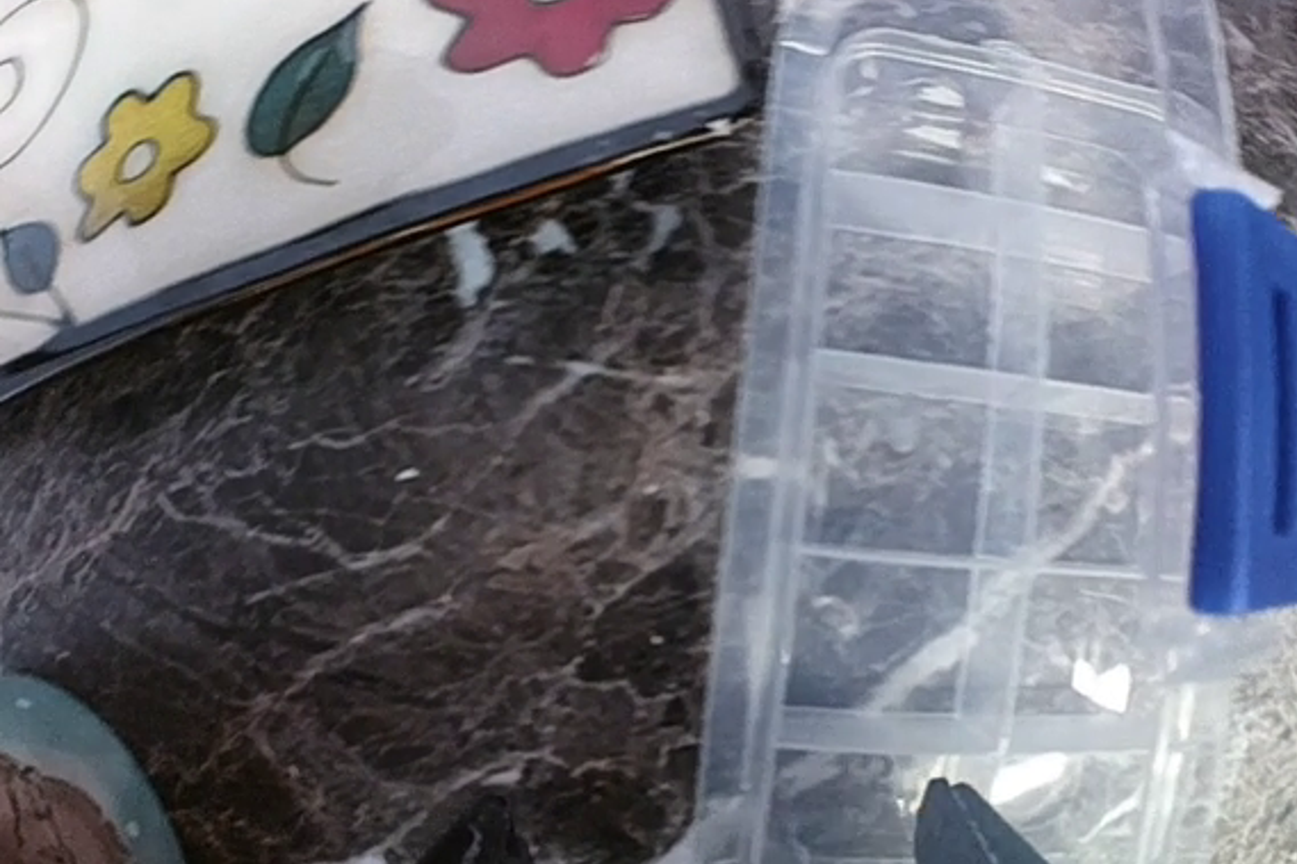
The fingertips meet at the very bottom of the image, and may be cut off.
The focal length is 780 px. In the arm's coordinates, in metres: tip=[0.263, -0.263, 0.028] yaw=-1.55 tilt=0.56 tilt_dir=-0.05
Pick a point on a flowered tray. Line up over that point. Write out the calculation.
Flowered tray: pixel (276, 69)
Spot straight below the gripper: (723, 787)
Offset right in the picture ≈ -0.076 m
Offset up in the picture ≈ 0.118 m
Picture right, in the arm's axes = (cos(yaw), sin(yaw)) = (cos(-1.55), sin(-1.55)) = (0.021, -1.000)
Picture up, in the arm's axes = (-sin(yaw), cos(yaw)) = (1.000, 0.021)
Move = offset right × picture right + offset up × picture up = -0.076 × (0.021, -1.000) + 0.118 × (1.000, 0.021) = (0.116, 0.078) m
Target = tip + move = (0.263, -0.263) + (0.116, 0.078) = (0.379, -0.185) m
Distance to move = √(0.116² + 0.078²) = 0.140 m
Already lined up (within 0.02 m)? 0.140 ≥ 0.02, so no
